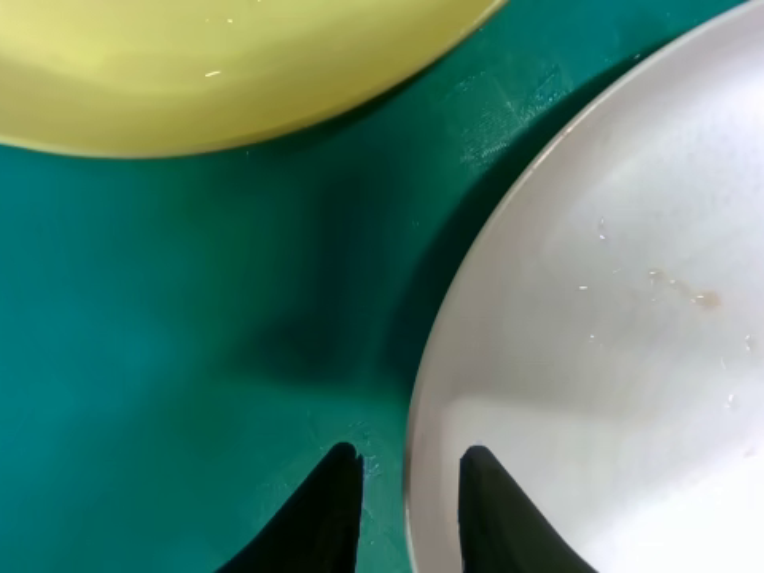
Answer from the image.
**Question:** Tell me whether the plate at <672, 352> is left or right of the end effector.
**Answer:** Confirmed: right.

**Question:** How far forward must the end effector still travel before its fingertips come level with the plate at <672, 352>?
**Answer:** Around 2.2 cm forward.

